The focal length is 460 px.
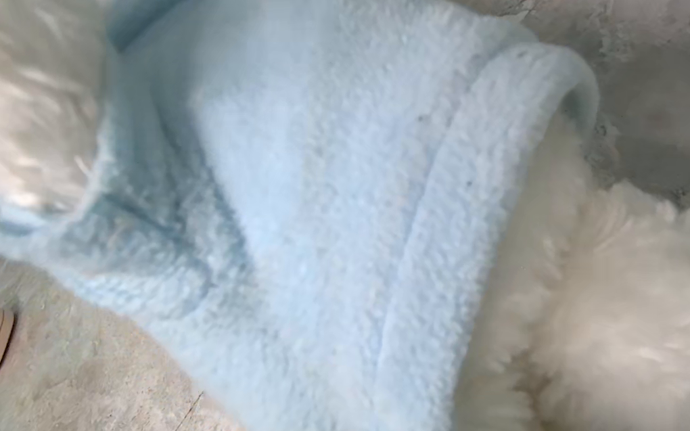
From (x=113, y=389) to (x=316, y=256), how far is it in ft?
0.97

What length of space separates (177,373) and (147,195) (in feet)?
0.71

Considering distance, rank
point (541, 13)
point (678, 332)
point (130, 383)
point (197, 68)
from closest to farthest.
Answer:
point (678, 332) < point (197, 68) < point (541, 13) < point (130, 383)

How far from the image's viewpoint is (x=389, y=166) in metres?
0.08

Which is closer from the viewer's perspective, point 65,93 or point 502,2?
point 65,93

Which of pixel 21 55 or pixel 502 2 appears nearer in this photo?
pixel 21 55

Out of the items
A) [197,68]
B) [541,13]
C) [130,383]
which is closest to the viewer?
[197,68]

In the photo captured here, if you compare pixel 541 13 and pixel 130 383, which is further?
pixel 130 383

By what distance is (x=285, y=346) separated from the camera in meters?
0.09

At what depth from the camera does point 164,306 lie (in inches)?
3.86

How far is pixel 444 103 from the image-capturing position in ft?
0.27

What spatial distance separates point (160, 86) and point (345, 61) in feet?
0.15

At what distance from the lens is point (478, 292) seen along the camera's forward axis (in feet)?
0.24

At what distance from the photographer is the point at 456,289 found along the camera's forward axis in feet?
0.24

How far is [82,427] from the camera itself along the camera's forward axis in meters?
0.33

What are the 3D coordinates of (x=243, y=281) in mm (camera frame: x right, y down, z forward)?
(-19, 13, 94)

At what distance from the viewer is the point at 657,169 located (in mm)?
148

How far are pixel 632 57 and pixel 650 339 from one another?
12.9 centimetres

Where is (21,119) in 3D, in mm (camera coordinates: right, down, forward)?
(-55, -15, 86)

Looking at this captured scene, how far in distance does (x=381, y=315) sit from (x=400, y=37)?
0.171 ft

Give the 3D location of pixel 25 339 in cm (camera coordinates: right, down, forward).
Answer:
(-28.0, 10.4, 43.9)

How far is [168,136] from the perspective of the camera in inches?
4.10

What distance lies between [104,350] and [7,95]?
0.30m
